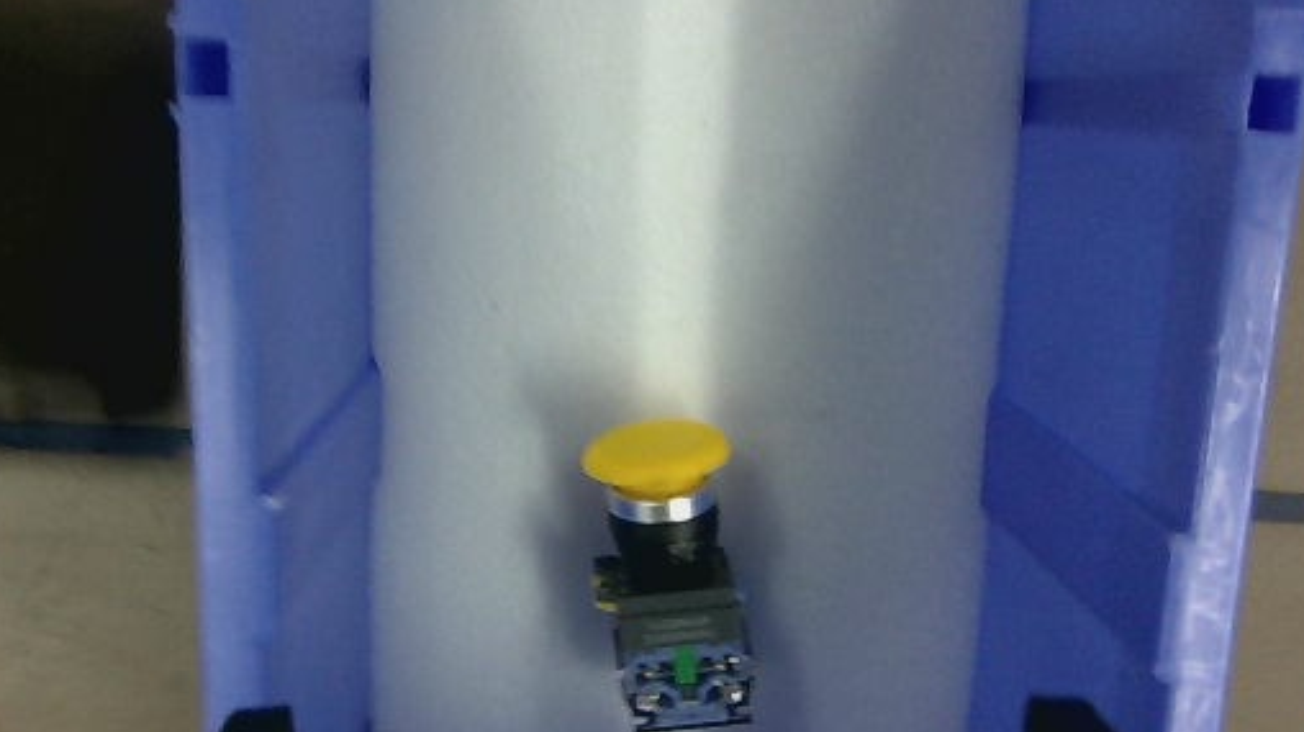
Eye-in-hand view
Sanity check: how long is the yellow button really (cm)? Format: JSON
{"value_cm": 4.1}

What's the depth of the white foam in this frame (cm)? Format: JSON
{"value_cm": 33.4}

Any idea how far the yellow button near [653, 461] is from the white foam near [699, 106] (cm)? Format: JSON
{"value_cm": 10.0}

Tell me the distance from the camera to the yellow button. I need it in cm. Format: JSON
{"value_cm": 33.2}

